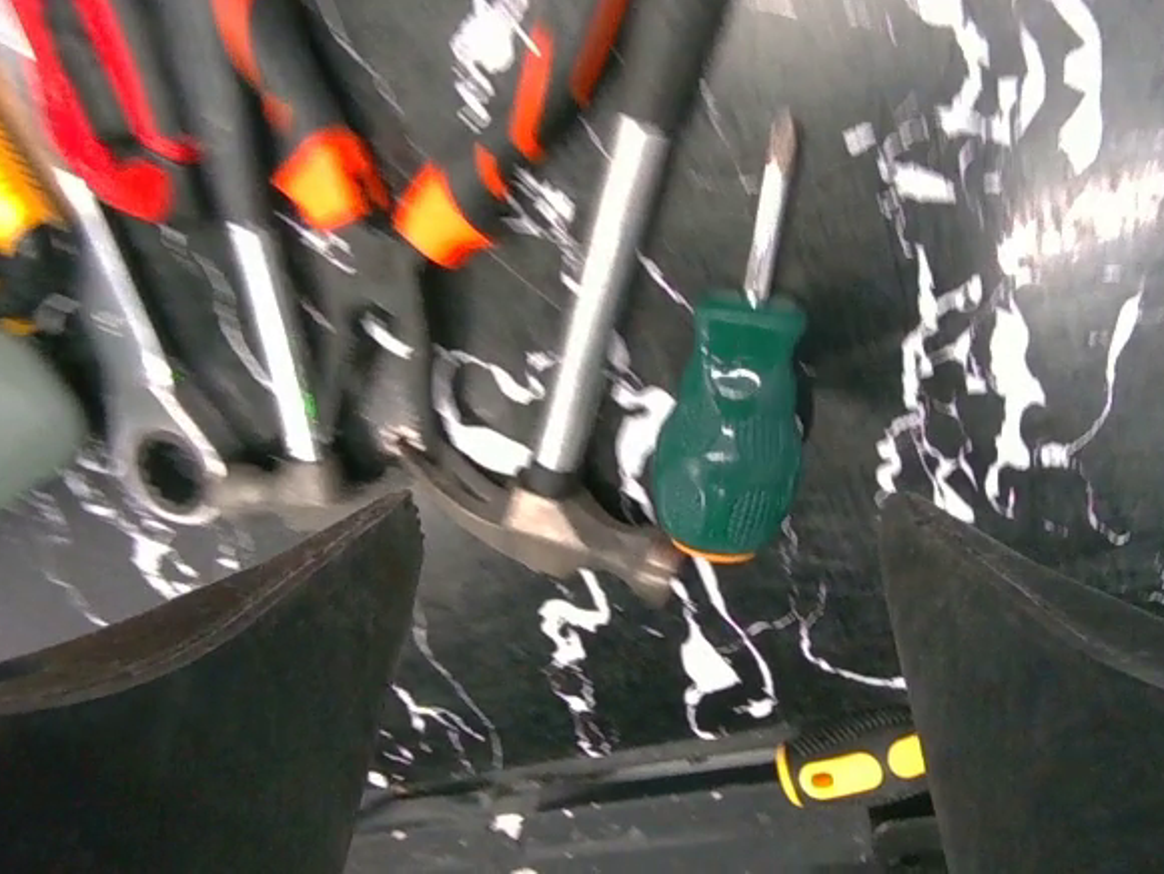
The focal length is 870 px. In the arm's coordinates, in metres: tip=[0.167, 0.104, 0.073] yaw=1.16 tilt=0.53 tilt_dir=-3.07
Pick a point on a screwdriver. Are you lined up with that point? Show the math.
Screwdriver: at (848, 762)
Where the gripper would land: (680, 391)
Error right in the picture ≈ 0.046 m
Error up in the picture ≈ -0.110 m
Picture right, in the arm's axes = (cos(yaw), sin(yaw)) = (cos(1.16), sin(1.16)) = (0.399, 0.917)
Picture up, in the arm's axes = (-sin(yaw), cos(yaw)) = (-0.917, 0.399)
Move = error right × picture right + error up × picture up = 0.046 × (0.399, 0.917) + (-0.110) × (-0.917, 0.399) = (0.119, -0.002) m
Goal = tip + move = (0.167, 0.104) + (0.119, -0.002) = (0.286, 0.102) m
Distance to move = √(0.119² + (-0.002)²) = 0.119 m
Lined up (within 0.02 m)? 0.119 ≥ 0.02, so no
